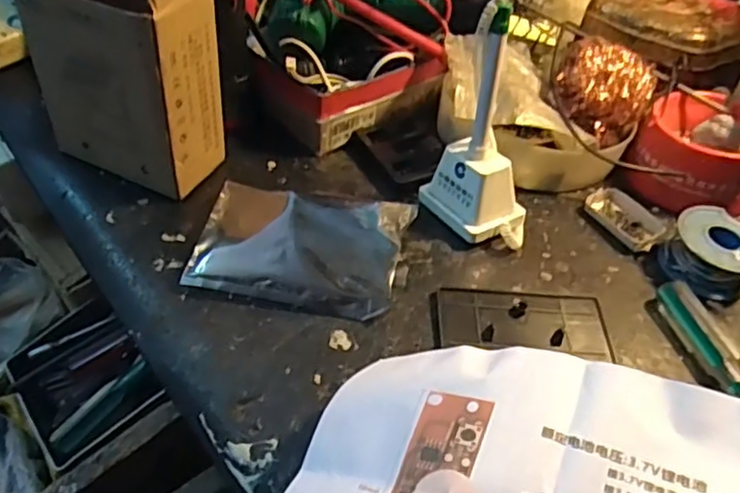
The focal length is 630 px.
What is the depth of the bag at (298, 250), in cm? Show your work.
Opposite edges: (197, 240), (396, 274)
Physical span ≈ 12.5 cm
Span in pixels = √((396 − 197)² + (274 − 240)²) = 202 px
Depth = focal length × physical span ÷ span in pixels = 630 × 12.5 ÷ 202 = 39.0 cm
